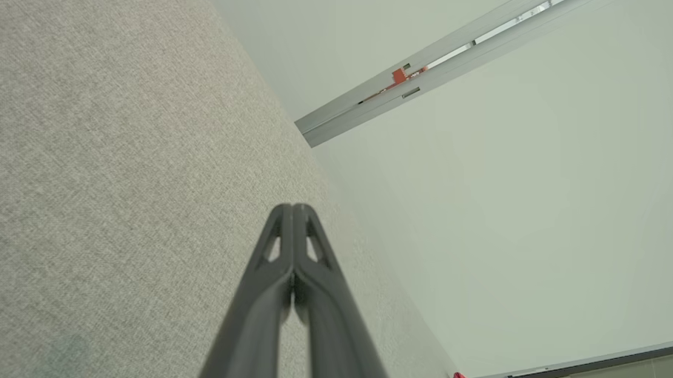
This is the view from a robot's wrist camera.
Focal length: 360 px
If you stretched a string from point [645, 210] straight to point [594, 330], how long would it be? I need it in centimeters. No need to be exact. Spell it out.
forty centimetres
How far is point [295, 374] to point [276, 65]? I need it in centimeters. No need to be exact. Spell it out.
sixty-one centimetres
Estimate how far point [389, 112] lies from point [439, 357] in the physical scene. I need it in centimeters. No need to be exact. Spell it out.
forty-six centimetres
